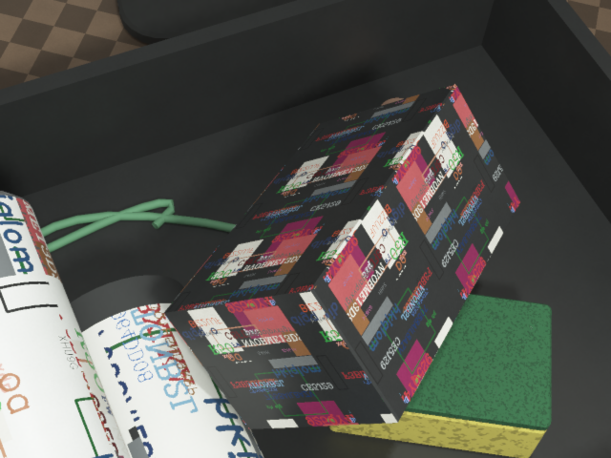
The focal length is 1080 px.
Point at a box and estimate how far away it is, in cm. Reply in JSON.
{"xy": [349, 266], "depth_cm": 37.2}
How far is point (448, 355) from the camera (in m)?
0.47
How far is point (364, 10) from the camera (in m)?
0.55
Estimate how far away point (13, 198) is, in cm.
40.9
